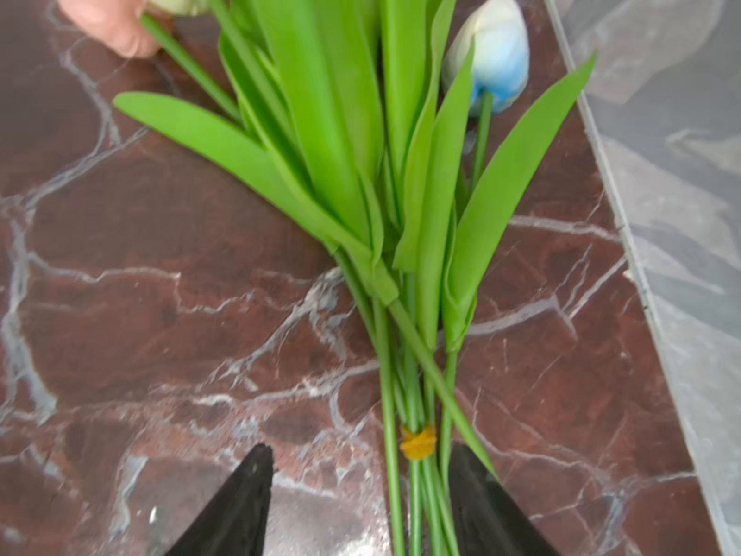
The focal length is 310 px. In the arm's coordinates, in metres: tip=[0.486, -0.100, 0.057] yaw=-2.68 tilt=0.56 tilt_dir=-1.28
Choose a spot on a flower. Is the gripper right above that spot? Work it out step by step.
Flower: pixel (493, 28)
Where the gripper would land: (343, 411)
Error right in the picture ≈ 0.057 m
Error up in the picture ≈ 0.144 m
Picture right, in the arm's axes = (cos(yaw), sin(yaw)) = (cos(-2.68), sin(-2.68)) = (-0.895, -0.445)
Picture up, in the arm's axes = (-sin(yaw), cos(yaw)) = (0.445, -0.895)
Move = error right · picture right + error up · picture up = 0.057 · (-0.895, -0.445) + 0.144 · (0.445, -0.895) = (0.013, -0.154) m
New position = tip + move = (0.486, -0.100) + (0.013, -0.154) = (0.499, -0.254) m
Length of the move = √(0.013² + (-0.154)²) = 0.155 m
Lined up (within 0.02 m)? 0.155 ≥ 0.02, so no
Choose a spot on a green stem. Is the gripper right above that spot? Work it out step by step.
Green stem: pixel (172, 47)
Where the gripper would land: (343, 411)
Error right in the picture ≈ -0.066 m
Error up in the picture ≈ 0.136 m
Picture right, in the arm's axes = (cos(yaw), sin(yaw)) = (cos(-2.68), sin(-2.68)) = (-0.895, -0.445)
Picture up, in the arm's axes = (-sin(yaw), cos(yaw)) = (0.445, -0.895)
Move = error right · picture right + error up · picture up = -0.066 · (-0.895, -0.445) + 0.136 · (0.445, -0.895) = (0.120, -0.092) m
New position = tip + move = (0.486, -0.100) + (0.120, -0.092) = (0.606, -0.192) m
Length of the move = √(0.120² + (-0.092)²) = 0.151 m
Lined up (within 0.02 m)? 0.151 ≥ 0.02, so no
